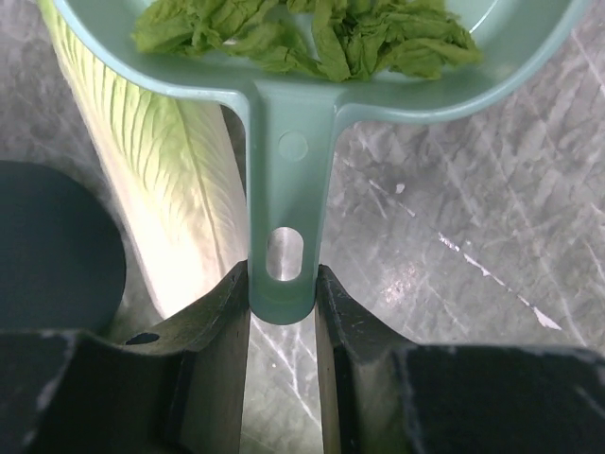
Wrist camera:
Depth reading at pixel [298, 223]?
approximately 12.4 centimeters
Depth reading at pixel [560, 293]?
approximately 25.5 centimeters
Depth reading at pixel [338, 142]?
approximately 25.7 centimeters
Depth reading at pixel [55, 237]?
approximately 23.2 centimeters
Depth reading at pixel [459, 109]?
approximately 10.0 centimeters
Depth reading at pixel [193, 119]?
approximately 21.2 centimeters
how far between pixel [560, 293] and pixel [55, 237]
approximately 33.9 centimeters
